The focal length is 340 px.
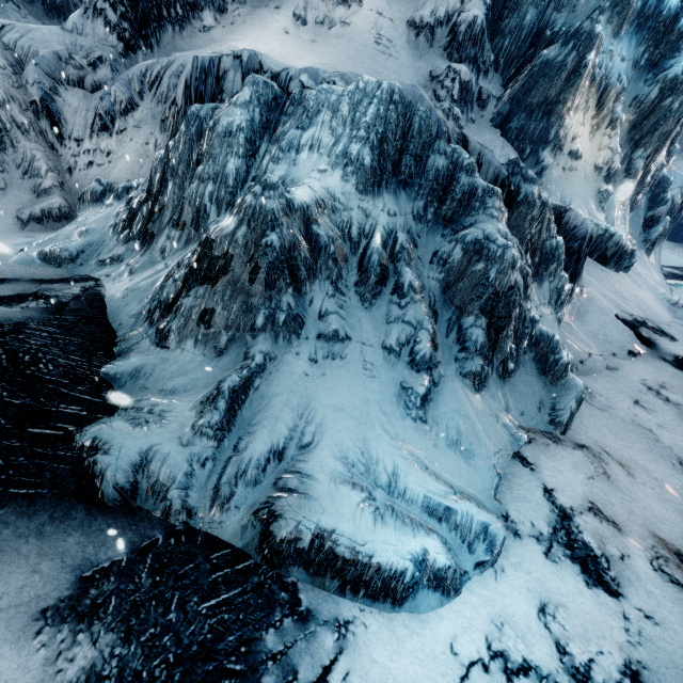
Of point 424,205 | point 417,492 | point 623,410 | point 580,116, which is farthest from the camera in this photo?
point 580,116

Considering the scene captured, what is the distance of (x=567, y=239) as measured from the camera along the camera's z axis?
1043 cm

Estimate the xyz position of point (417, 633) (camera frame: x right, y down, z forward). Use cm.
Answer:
(87, 331, 388)

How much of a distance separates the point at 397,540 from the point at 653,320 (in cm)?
1591

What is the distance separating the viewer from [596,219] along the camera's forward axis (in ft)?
48.4

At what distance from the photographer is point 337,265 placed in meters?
6.14

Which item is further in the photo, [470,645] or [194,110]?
[194,110]

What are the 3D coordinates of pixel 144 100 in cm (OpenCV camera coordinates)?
(-592, -723, 1027)

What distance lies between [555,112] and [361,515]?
747 inches

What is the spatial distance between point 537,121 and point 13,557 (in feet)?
68.2

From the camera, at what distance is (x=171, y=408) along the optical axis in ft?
16.1

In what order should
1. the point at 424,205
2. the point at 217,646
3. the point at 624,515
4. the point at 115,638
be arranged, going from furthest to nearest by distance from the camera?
the point at 424,205, the point at 624,515, the point at 217,646, the point at 115,638

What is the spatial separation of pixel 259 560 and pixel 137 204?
27.2 feet

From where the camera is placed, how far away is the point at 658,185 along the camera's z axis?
18484 mm

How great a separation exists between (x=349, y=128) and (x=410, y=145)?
1321 mm

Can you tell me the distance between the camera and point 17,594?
10.2ft

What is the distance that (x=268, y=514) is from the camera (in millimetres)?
4074

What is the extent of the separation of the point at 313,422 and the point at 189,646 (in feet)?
8.76

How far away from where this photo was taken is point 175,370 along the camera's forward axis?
214 inches

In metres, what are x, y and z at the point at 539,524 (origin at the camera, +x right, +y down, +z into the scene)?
(2.99, 2.76, 5.15)

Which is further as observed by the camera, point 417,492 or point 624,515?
point 624,515

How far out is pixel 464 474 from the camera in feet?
18.0

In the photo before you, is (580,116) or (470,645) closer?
(470,645)
